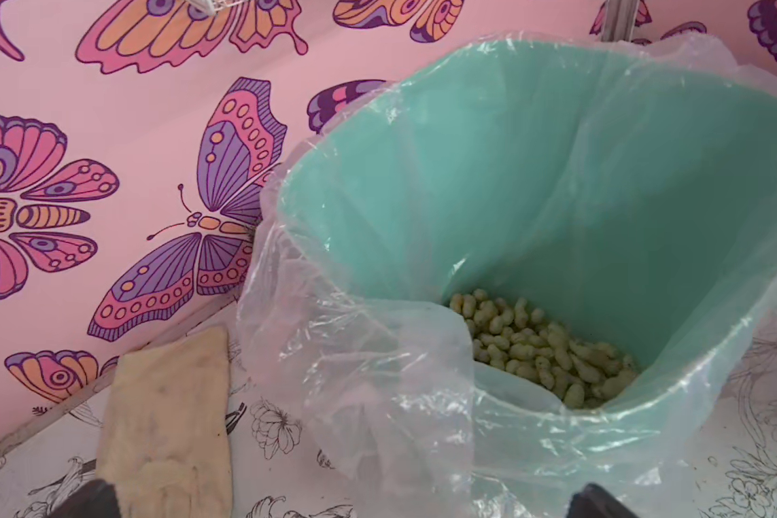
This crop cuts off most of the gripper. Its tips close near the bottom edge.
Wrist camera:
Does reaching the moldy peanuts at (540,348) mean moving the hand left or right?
Right.
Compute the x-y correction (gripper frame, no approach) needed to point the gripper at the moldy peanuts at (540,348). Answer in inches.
Right: 6.9in and down: 6.7in.
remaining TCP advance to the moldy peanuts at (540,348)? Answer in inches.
About 10.4in.
